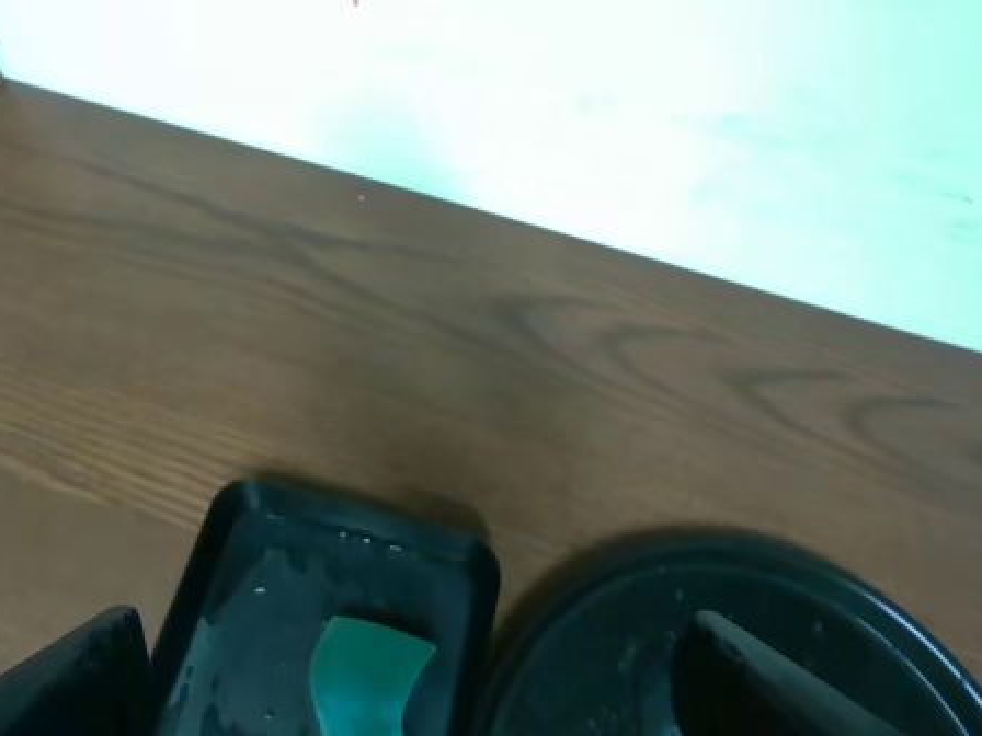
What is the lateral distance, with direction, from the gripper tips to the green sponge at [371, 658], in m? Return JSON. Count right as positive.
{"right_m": -0.024}
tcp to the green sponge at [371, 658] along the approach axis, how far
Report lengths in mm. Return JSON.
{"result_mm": 250}
